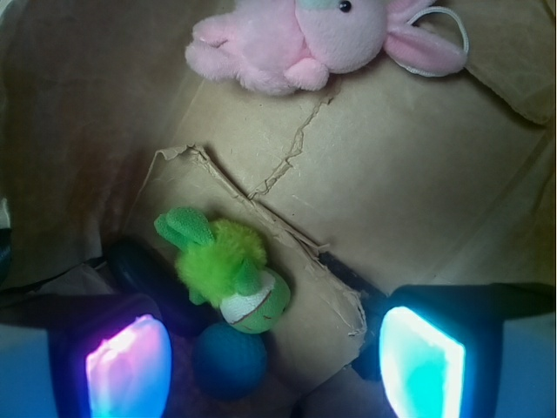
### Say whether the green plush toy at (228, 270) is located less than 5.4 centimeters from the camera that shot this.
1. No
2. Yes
1.

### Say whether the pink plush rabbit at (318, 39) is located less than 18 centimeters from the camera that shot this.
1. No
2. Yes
2.

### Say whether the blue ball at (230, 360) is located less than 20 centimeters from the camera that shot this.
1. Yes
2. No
1.

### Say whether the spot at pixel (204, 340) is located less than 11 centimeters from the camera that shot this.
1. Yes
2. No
2.

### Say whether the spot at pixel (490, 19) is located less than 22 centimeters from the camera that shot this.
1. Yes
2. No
1.

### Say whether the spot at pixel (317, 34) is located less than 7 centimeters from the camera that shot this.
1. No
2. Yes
1.

